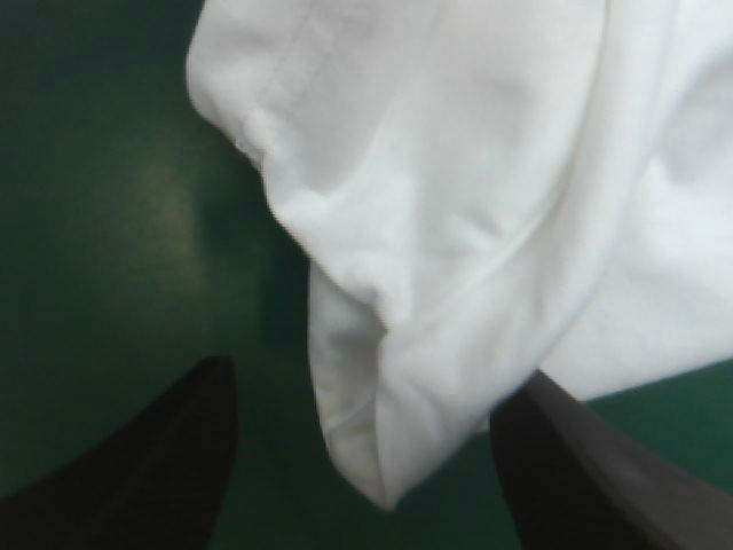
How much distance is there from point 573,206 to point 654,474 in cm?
4.6

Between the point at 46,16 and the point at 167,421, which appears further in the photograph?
the point at 46,16

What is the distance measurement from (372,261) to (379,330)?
0.76 inches

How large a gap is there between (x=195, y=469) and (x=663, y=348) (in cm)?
10.5

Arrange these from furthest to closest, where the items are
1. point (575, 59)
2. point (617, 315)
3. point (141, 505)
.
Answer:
point (617, 315) > point (575, 59) > point (141, 505)

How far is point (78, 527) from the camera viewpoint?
0.062m

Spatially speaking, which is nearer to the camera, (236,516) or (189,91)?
(189,91)

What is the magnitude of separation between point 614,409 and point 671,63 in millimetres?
82

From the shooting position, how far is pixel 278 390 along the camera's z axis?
14.3 cm

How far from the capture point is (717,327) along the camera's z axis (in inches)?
5.11

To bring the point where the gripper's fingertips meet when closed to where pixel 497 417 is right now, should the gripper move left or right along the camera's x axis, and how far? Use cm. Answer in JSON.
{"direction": "right", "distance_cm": 2.5}

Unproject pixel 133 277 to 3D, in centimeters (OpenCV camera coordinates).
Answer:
(-5.4, 0.7, 13.6)

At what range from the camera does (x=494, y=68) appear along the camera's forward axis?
102 millimetres

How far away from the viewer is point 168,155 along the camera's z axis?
126mm

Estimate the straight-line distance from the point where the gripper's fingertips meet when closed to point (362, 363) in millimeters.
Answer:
12

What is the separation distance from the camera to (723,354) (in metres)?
0.133

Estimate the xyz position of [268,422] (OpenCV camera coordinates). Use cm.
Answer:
(-2.4, 4.5, 14.6)

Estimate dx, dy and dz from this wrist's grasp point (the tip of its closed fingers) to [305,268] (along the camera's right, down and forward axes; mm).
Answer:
(-15, -26, 13)

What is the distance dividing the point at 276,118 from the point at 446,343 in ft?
0.185

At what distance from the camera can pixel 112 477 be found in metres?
0.074

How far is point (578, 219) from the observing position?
0.102 metres

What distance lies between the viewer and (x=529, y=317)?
0.105 metres

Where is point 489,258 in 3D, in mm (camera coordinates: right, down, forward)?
(25, 2, 109)

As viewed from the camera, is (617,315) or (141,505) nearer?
(141,505)

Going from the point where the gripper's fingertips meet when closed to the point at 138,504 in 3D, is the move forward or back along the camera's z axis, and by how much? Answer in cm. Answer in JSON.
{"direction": "back", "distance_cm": 4.8}

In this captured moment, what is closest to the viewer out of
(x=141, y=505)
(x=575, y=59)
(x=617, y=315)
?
(x=141, y=505)

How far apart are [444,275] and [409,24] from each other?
4.9cm
